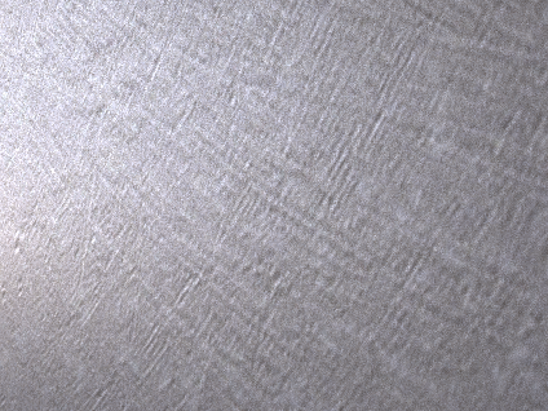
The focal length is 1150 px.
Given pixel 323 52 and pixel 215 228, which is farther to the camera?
pixel 215 228

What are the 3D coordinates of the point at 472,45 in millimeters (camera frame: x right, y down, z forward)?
(59, -48, 345)

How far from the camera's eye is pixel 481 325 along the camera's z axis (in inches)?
13.2

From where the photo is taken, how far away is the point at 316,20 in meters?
0.41

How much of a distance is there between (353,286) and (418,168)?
0.05 meters

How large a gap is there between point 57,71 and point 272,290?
0.71 feet

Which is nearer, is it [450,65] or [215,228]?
[450,65]

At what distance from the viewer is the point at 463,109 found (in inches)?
13.6

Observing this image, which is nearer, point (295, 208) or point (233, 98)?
point (295, 208)

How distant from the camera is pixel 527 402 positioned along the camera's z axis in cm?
32

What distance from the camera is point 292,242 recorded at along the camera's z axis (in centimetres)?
41

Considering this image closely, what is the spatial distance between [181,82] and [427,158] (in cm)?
15

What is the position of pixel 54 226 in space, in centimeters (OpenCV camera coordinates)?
(-11, 1, 57)

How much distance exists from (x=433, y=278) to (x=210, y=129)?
14cm

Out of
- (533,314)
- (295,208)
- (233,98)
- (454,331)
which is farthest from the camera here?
(233,98)

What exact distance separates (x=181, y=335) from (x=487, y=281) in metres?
0.17

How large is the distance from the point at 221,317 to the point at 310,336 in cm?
6

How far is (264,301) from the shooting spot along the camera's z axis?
42 cm

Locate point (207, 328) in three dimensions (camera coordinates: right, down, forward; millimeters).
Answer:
(-26, 49, 454)

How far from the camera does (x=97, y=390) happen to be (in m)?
0.53

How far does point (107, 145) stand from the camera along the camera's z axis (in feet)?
1.74

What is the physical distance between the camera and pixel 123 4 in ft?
1.73

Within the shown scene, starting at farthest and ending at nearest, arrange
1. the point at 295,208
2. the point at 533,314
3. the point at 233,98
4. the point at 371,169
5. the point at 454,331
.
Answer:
1. the point at 233,98
2. the point at 295,208
3. the point at 371,169
4. the point at 454,331
5. the point at 533,314
